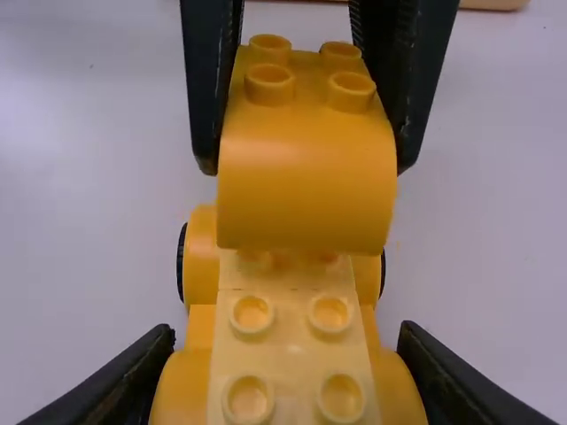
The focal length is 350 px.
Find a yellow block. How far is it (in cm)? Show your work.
Position in the image: (307, 157)
Opposite edges: (221, 140), (395, 148)
Size in pixels = √((395 - 221)² + (148 - 140)²) = 174 px
True size ≈ 3.1 cm
Depth = focal length · true size / size in pixels = 350 · 3.1 / 174 = 6.2 cm
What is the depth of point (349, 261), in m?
0.086
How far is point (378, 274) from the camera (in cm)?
10.2
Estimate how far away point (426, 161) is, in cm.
17.6
